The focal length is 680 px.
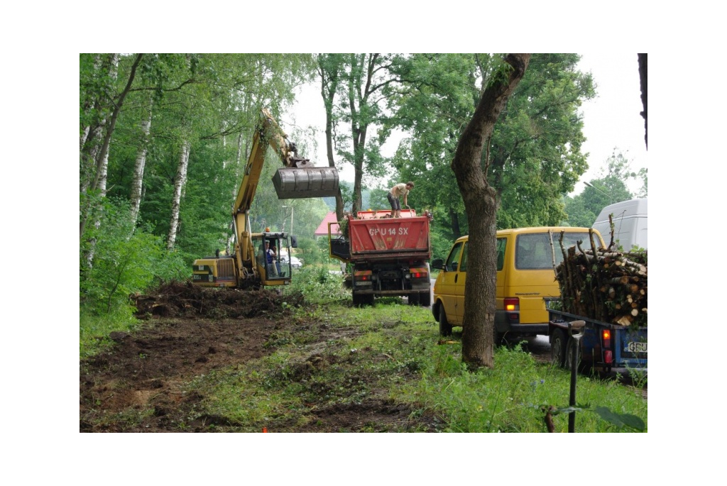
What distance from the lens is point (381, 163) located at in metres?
25.3

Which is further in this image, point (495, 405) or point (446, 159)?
point (446, 159)

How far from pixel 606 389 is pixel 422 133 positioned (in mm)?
18975

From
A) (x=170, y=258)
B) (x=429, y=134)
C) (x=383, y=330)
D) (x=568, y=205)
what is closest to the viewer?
(x=383, y=330)

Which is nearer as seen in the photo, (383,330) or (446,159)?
(383,330)

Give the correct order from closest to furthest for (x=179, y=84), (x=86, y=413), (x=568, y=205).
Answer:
1. (x=86, y=413)
2. (x=179, y=84)
3. (x=568, y=205)

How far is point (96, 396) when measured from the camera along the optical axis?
7.54 meters

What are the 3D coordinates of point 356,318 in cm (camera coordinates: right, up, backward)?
(-16, -161, -1441)

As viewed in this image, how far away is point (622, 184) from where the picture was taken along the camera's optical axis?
3584cm

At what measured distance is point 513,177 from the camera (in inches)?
1073

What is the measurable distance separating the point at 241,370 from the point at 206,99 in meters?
6.73

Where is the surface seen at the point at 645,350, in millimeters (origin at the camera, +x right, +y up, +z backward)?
(2904, -1103, -7004)

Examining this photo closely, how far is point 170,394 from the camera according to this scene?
7699 mm

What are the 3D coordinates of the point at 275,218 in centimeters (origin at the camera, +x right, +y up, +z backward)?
(-626, 177, -4856)

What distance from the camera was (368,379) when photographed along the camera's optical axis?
7.58 meters

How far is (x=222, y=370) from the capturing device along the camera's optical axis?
9094 millimetres

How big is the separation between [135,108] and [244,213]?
15.9ft

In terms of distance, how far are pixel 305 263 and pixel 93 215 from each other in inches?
660

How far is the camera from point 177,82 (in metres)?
14.0

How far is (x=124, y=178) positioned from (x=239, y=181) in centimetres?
530

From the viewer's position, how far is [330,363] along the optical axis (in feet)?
28.5

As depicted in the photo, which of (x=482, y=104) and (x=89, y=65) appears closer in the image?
(x=482, y=104)

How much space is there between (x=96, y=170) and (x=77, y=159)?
520cm
